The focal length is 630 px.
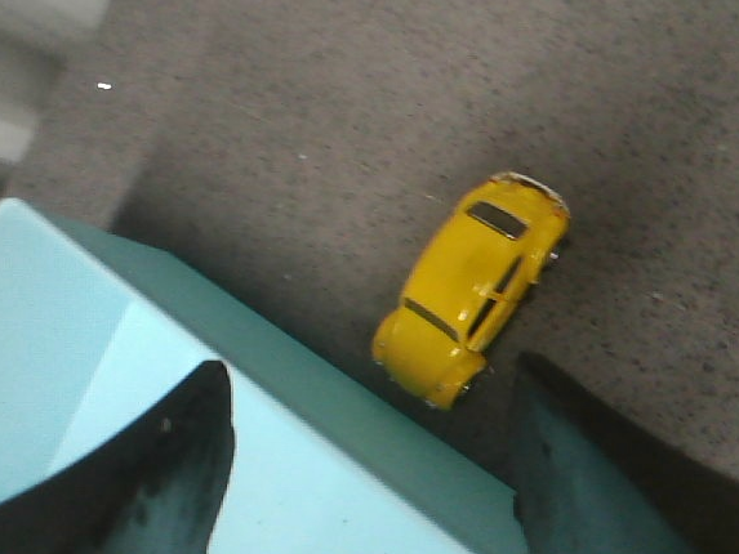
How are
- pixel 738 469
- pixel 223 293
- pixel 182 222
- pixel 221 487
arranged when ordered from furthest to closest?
pixel 182 222 > pixel 223 293 > pixel 738 469 > pixel 221 487

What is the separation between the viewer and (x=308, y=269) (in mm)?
328

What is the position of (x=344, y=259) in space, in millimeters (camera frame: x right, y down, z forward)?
(-12, -9, 319)

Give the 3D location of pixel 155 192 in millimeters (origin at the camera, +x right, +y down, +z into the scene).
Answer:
(-130, -51, 384)

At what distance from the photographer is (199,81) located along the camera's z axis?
0.381m

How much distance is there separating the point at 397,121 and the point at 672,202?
132 mm

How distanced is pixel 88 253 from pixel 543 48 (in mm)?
218

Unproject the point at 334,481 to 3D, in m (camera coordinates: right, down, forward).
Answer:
(-0.016, 0.096, 0.305)

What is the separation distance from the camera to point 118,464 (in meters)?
0.076

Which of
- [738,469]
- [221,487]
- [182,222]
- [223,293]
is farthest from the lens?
[182,222]

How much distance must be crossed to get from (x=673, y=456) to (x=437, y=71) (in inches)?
10.36

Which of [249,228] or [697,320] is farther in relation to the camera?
[249,228]

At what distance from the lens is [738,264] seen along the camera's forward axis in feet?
0.801

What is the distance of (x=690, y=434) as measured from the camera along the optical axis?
0.245m

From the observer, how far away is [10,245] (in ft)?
1.003

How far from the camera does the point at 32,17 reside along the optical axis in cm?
44.2

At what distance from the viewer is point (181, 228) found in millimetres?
370

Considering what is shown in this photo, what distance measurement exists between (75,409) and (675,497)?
0.378 metres

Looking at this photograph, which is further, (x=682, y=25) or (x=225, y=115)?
(x=225, y=115)

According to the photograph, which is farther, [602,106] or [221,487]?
[602,106]

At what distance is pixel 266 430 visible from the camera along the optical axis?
32.2 cm

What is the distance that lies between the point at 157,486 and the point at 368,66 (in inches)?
11.23

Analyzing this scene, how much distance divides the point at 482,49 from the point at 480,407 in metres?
0.168
